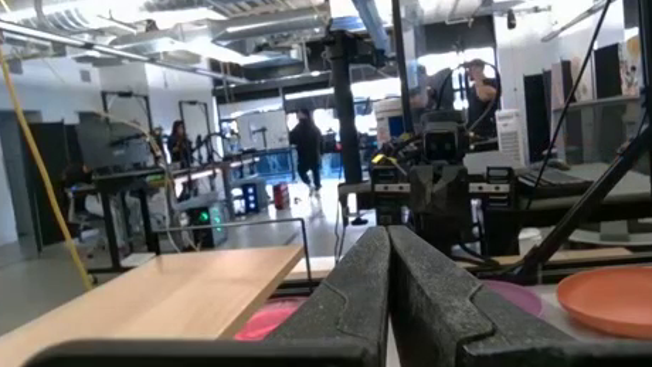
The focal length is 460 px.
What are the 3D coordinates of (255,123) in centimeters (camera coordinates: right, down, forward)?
(-75.0, -64.3, 497.8)

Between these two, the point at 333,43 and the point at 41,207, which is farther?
the point at 41,207

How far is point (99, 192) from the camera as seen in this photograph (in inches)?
141.81

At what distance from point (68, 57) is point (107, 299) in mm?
5807

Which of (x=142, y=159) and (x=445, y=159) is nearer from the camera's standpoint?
(x=445, y=159)

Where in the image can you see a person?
[308, 148]

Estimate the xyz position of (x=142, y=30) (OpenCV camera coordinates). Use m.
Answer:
(-1.985, -1.662, 5.016)

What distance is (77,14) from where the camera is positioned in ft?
14.742

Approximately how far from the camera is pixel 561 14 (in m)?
4.692

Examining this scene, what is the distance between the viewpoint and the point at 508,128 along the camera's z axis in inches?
125.38

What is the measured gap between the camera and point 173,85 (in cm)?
535.0

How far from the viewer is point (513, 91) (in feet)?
16.002

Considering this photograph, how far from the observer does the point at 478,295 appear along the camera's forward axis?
0.070m

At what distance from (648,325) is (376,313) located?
1.832 feet

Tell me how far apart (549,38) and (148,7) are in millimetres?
4105

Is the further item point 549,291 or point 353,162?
point 353,162

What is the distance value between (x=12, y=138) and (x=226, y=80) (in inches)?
105.50

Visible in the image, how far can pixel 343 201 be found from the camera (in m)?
1.196
